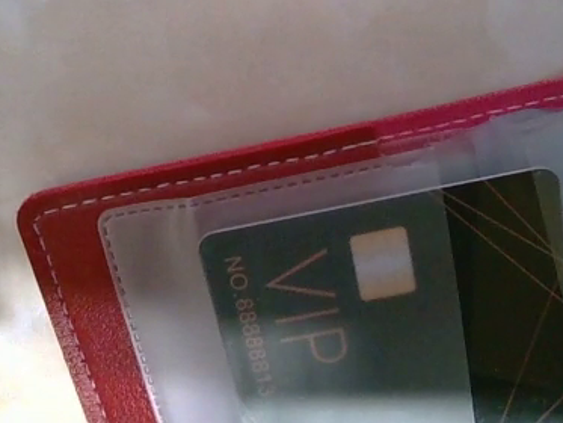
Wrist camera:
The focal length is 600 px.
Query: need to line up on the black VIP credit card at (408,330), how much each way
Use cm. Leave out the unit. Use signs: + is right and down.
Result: 2.0, -0.3
